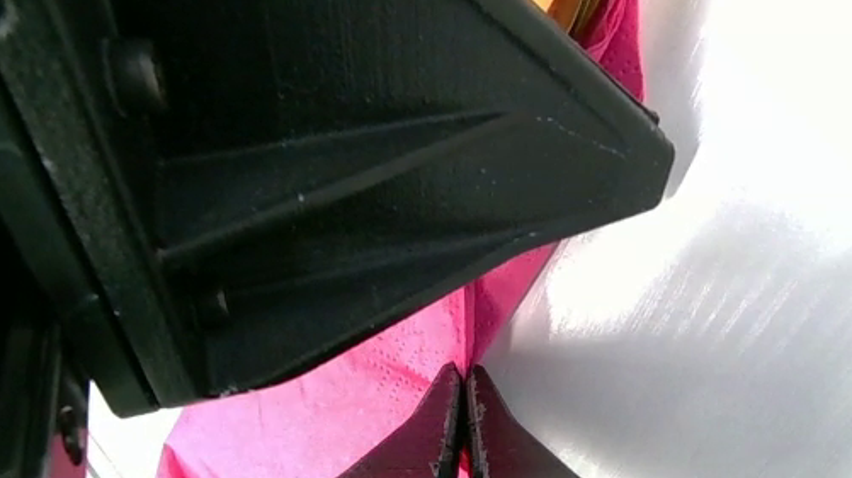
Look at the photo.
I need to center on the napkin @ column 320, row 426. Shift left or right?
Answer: Going by the photo, left.
